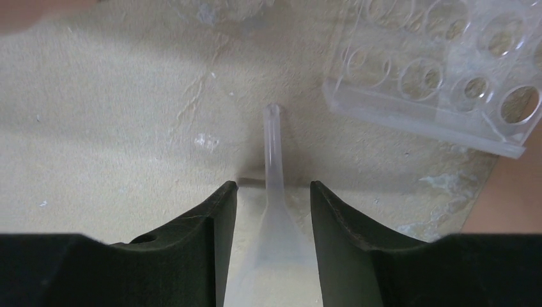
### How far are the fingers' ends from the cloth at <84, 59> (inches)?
not visible

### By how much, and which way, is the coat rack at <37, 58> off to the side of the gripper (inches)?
not visible

